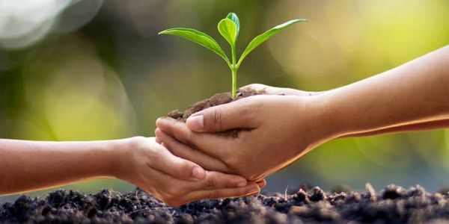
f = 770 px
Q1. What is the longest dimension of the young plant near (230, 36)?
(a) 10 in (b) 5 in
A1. (b)

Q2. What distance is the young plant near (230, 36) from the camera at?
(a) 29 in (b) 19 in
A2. (a)

